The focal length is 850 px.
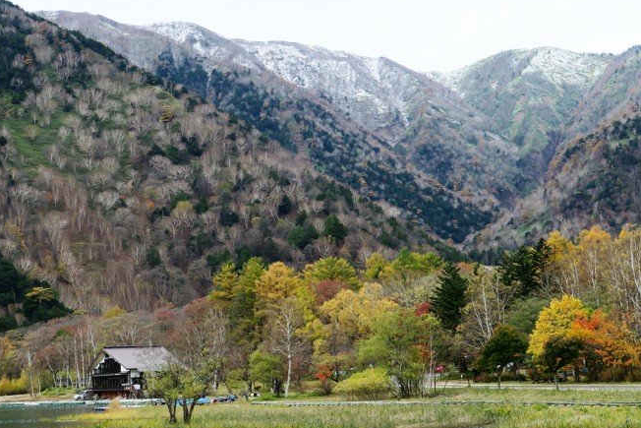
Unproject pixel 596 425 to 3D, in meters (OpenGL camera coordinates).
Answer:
(18.68, -14.39, -58.47)

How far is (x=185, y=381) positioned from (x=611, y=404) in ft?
113

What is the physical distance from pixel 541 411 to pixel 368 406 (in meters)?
16.2

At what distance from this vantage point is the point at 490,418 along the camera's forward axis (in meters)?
69.2

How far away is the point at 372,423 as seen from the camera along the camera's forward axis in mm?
67174

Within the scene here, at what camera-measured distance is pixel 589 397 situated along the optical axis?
71137mm

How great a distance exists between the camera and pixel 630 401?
212ft

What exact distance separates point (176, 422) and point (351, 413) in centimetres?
1641

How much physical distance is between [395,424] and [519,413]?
382 inches

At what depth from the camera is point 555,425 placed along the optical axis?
198 feet

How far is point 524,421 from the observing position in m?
63.2

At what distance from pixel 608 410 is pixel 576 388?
19.9m

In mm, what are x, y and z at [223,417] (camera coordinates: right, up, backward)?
(-8689, -18282, -75407)

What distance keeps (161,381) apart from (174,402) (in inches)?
200

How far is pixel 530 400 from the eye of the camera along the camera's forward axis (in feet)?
246

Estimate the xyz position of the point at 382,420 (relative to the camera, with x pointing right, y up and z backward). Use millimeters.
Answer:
(4976, -16556, -67979)

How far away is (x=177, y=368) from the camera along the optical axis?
7576cm

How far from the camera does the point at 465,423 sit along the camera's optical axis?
225 ft
